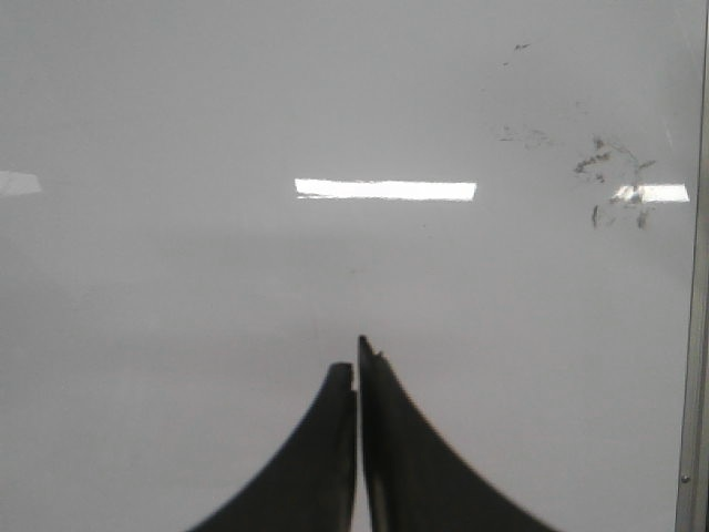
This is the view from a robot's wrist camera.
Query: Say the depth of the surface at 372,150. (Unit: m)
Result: roughly 0.348 m
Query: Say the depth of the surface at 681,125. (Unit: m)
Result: roughly 0.352 m
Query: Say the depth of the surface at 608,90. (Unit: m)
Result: roughly 0.348 m
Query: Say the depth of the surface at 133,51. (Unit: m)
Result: roughly 0.340 m
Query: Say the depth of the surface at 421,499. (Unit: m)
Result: roughly 0.067 m
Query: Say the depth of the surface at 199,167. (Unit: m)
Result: roughly 0.347 m
